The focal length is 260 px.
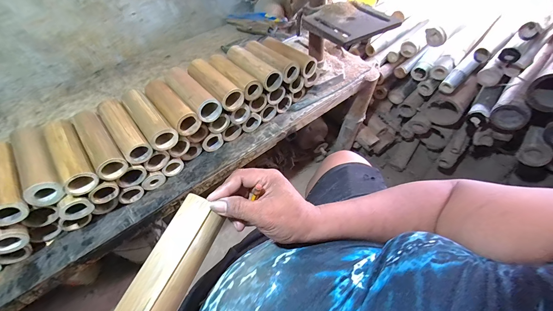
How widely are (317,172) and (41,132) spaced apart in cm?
60.9

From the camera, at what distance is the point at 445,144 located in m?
1.14

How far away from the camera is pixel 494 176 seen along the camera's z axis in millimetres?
1157

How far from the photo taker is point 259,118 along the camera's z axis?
70.0cm

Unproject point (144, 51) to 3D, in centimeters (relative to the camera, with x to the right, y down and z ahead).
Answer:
(-52.4, -41.2, 102.4)

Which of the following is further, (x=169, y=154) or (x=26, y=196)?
(x=169, y=154)

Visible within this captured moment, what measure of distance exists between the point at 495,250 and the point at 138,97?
2.142ft

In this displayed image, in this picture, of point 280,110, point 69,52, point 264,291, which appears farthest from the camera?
point 69,52

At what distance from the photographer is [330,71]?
79.1 cm

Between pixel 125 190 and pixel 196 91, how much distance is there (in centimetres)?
26.2

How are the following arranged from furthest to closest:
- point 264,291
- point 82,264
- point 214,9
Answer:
1. point 214,9
2. point 82,264
3. point 264,291

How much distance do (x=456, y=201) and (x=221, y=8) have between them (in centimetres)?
110.9

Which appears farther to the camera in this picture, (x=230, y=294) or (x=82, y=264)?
(x=82, y=264)

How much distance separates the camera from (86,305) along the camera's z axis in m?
0.94

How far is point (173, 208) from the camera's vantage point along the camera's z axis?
2.016 ft

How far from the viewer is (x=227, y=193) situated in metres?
0.29

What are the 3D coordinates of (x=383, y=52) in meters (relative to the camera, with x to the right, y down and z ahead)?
(0.417, -0.402, 1.004)

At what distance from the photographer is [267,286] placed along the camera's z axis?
0.28m

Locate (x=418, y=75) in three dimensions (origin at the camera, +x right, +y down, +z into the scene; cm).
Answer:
(54.1, -30.5, 98.1)

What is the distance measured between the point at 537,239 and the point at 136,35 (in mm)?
1174

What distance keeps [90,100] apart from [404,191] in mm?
908

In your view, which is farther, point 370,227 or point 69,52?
point 69,52

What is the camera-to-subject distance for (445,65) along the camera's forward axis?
0.92 metres
